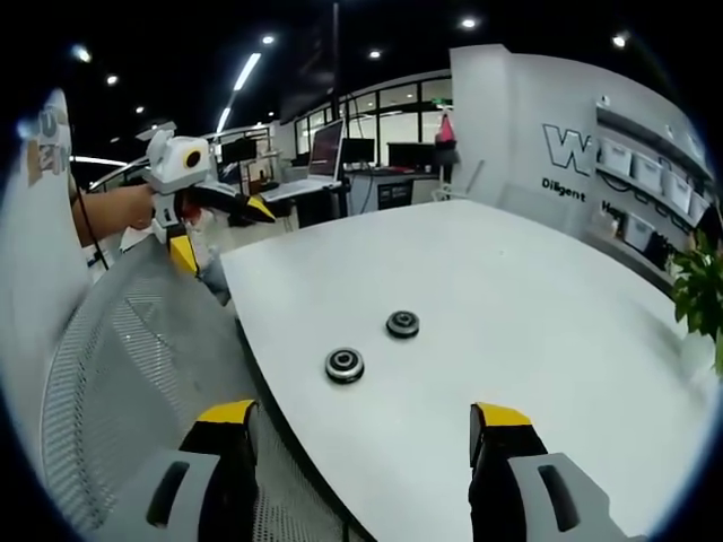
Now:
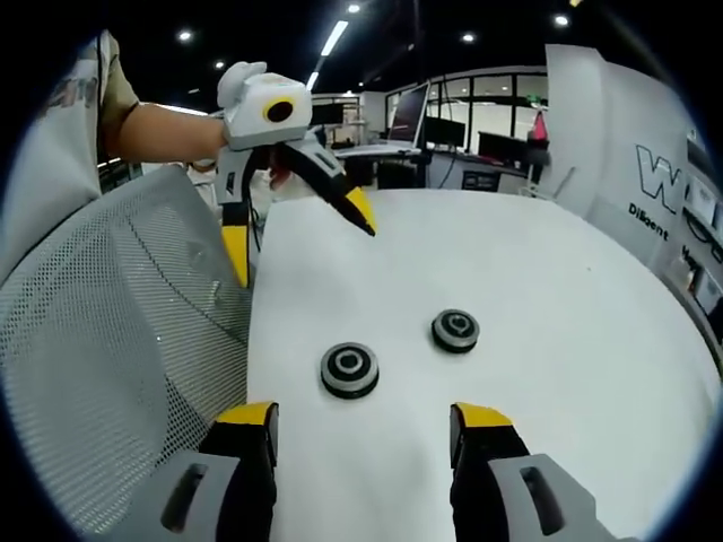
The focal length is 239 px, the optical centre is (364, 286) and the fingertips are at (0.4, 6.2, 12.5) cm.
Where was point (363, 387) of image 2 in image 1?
[356, 373]
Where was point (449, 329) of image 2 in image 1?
[398, 323]
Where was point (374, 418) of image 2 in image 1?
[367, 396]
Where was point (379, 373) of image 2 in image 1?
[363, 363]
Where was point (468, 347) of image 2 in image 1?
[414, 332]
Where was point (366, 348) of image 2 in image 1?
[351, 349]
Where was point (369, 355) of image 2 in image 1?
[355, 353]
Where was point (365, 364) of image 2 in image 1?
[354, 359]
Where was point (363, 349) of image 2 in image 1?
[350, 350]
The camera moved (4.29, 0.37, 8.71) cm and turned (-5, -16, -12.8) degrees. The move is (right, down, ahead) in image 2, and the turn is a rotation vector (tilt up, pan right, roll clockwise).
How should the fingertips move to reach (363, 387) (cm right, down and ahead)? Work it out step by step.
Match in image 1: (356, 373)
Lens distortion: small
With the camera's turn undone = (356, 373) rotated by (5, 16, 12.8) degrees = (406, 355)
Disparity in x = 406 - 363 = 43 px
Pixels from centre = 406 - 364 = 42 px
Depth = (focal length · move right - pixels from centre · move ahead) / disparity = (239 · 4.29 - 42 · 8.71) / 43 = (1025.31 - 365.82) / 43 = 659.49 / 43 = 15.3 cm
Right of the camera ≈ -0.1 cm
Down from the camera ≈ 6.9 cm
Offset = (right, down, depth) - fingertips = (-0.1, 6.9, 15.3) - (0.4, 6.2, 12.5) = (-0.5, 0.7, 2.8) cm
Would the fingertips close on that exact spot? no
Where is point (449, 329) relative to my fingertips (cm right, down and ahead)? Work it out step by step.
Match in image 1: (398, 323)
Lens distortion: too large to triangulate
Depth by eye ≈ 19.1 cm
Right of the camera ≈ 7.1 cm
Down from the camera ≈ 3.6 cm
Offset = (right, down, depth) - fingertips = (7.1, 3.6, 19.1) - (0.4, 6.2, 12.5) = (6.7, -2.6, 6.6) cm
Would the fingertips close on that exact spot? no
